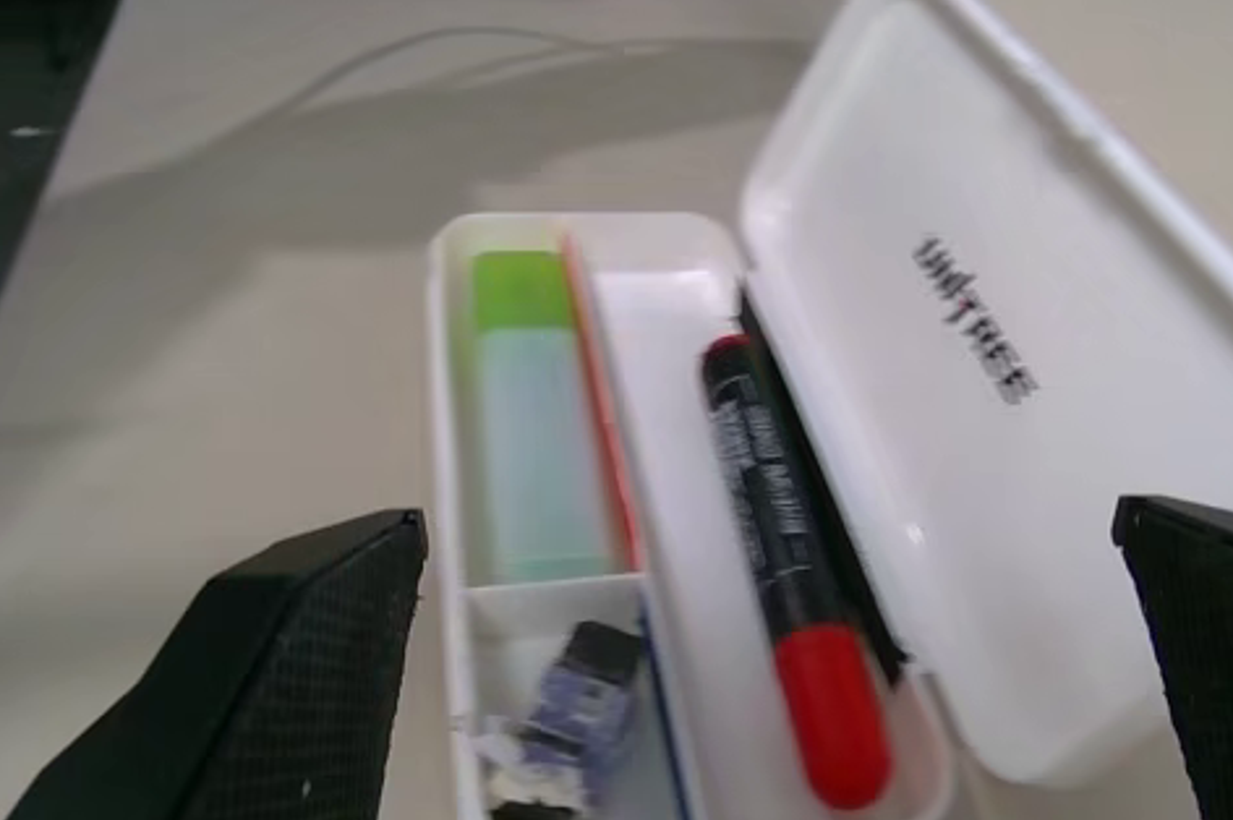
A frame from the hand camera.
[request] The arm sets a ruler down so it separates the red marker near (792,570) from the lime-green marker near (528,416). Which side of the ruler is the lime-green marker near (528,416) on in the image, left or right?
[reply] Left.
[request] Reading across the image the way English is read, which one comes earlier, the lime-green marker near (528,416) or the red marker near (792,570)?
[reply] The lime-green marker.
